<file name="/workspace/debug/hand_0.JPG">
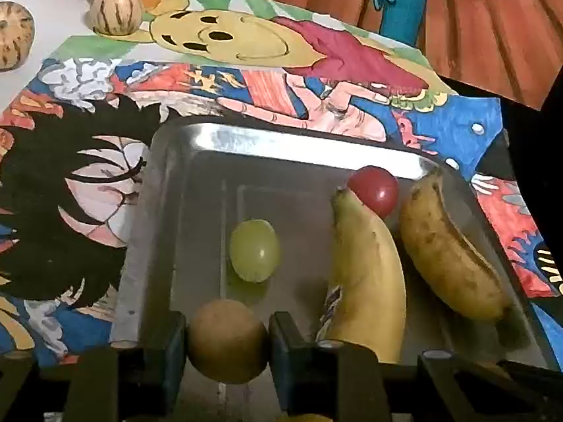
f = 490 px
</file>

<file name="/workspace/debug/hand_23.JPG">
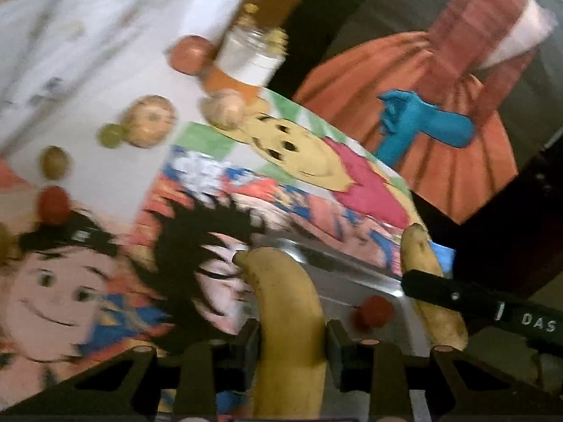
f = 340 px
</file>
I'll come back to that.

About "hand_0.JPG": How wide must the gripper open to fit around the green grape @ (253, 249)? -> about 2.3 cm
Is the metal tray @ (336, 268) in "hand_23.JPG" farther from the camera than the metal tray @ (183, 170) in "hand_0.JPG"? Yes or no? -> yes
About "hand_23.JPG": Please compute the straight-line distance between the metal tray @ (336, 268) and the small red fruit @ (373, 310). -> about 5.8 cm
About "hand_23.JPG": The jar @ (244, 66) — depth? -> about 39.5 cm
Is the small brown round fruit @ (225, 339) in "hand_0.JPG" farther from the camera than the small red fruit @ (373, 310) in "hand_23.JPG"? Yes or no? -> no
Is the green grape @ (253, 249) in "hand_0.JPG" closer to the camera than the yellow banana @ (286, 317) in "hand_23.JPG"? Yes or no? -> no
